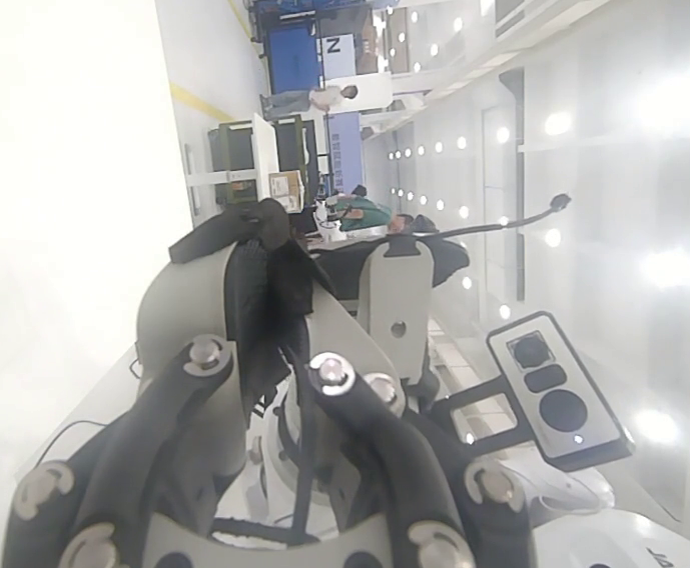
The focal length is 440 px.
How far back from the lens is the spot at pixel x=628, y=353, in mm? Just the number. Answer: 4942
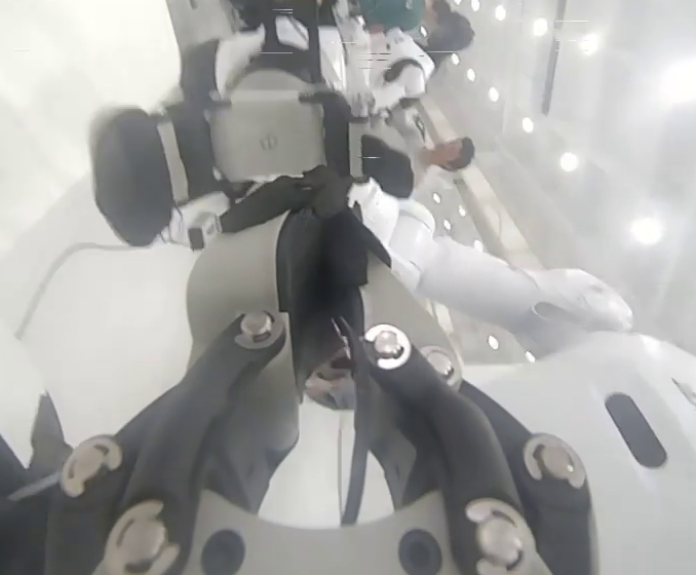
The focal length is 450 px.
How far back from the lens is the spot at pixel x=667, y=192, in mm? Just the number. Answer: 4394
